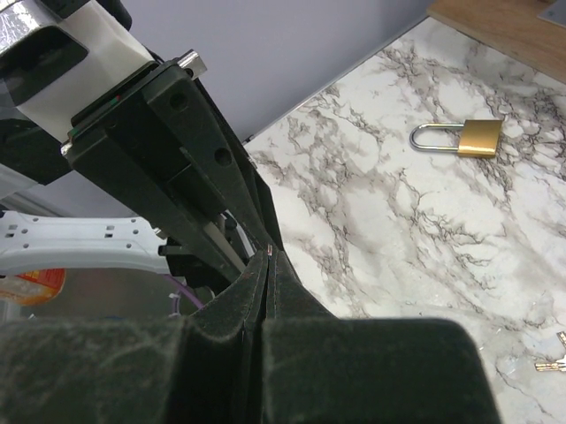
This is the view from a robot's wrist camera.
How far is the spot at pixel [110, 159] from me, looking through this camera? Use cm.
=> 14.9 cm
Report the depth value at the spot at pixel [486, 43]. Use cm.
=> 53.9 cm
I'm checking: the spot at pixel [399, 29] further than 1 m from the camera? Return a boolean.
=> false
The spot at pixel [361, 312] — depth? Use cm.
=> 42.6 cm
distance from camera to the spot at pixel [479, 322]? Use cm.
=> 36.8 cm
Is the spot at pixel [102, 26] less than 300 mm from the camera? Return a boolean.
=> true
